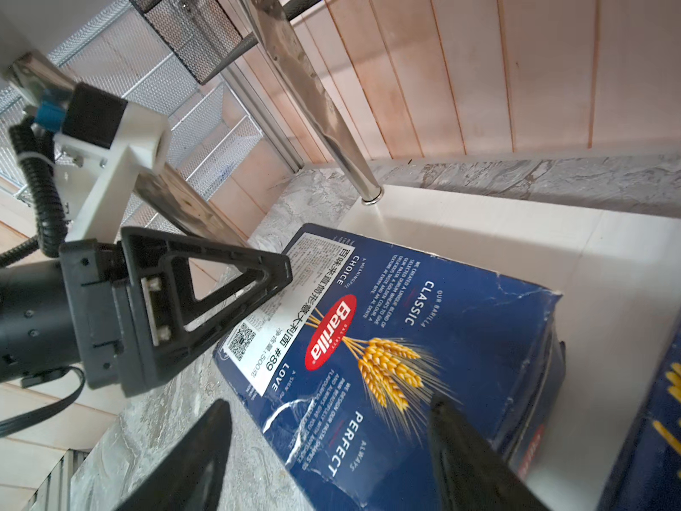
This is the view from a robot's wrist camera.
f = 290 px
1. If I'm looking through this camera, how far away is the point at (x=578, y=409)? Round it.
approx. 6 inches
2. If I'm looking through this camera, how far away is the point at (x=467, y=380)? Round it.
approx. 5 inches
3. If I'm looking through this camera, how far away is the point at (x=411, y=413)? Round it.
approx. 5 inches
4. If I'm looking through this camera, how far away is the point at (x=61, y=474)? Round it.
approx. 19 inches
5. If I'm looking through this camera, how far away is the point at (x=557, y=401)? Round it.
approx. 7 inches
6. If I'm looking through this camera, how far away is the point at (x=164, y=274)? Round it.
approx. 5 inches
7. Find the distance between the point at (x=381, y=57) and the camera. Round it.
approx. 16 inches
8. I want to know how far the point at (x=61, y=474) is from the point at (x=467, y=380). Round it.
approx. 29 inches
